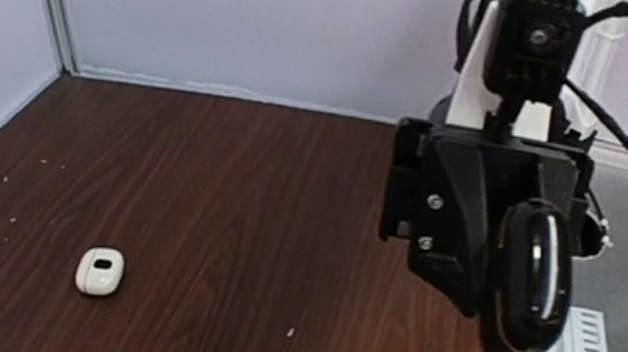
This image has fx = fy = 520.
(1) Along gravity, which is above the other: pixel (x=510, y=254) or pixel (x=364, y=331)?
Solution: Pixel (x=510, y=254).
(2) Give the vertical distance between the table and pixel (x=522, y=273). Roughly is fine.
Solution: 11 inches.
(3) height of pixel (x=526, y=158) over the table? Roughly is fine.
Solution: 11 inches.
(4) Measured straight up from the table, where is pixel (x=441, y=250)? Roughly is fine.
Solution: 9 inches.
